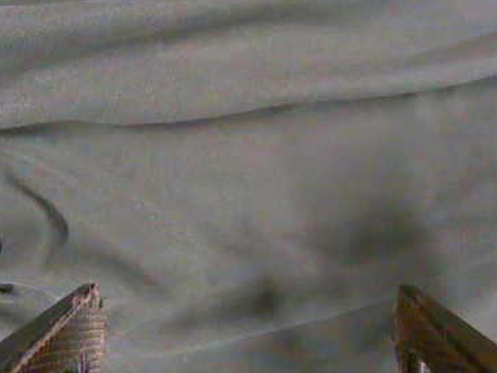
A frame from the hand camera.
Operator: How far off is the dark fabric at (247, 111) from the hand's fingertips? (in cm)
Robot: 16.2 centimetres.
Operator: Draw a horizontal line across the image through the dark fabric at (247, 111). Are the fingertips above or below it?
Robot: Below.
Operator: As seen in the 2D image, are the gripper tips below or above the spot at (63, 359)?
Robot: Above.
